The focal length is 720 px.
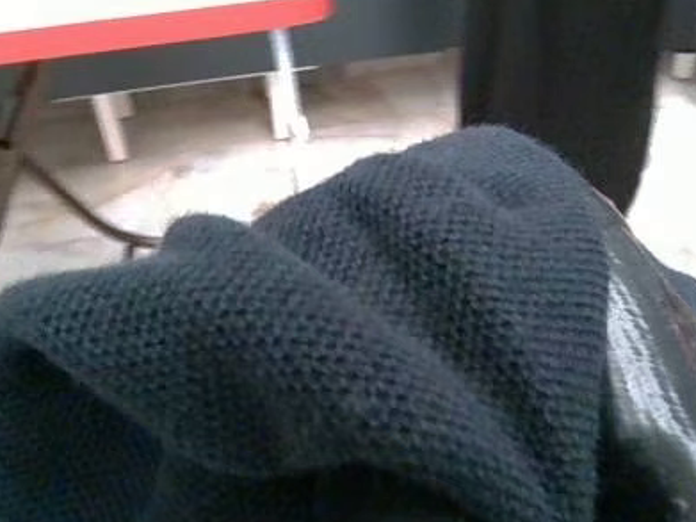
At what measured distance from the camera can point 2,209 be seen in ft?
2.624

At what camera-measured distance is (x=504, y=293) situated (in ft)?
0.186

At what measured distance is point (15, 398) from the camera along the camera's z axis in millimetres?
76

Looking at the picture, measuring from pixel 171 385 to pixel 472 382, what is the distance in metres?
0.024

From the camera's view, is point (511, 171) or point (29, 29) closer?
point (511, 171)

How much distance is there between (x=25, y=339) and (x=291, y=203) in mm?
27

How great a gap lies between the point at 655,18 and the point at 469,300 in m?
1.150

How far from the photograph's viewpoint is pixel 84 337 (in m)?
0.062

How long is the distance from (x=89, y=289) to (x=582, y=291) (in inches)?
1.67

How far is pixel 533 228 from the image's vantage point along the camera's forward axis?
0.062 m

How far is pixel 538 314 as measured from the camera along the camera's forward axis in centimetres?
5.7

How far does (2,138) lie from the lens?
782 mm

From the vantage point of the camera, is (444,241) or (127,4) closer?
(444,241)

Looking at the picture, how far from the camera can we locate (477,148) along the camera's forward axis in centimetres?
7.3

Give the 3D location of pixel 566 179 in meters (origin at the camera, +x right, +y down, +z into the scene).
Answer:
(0.022, -0.008, 0.070)

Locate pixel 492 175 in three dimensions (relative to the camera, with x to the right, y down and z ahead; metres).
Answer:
(0.014, -0.008, 0.069)

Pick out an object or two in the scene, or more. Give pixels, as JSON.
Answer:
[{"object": "cloth", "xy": [346, 312]}]

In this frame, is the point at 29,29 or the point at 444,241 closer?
the point at 444,241
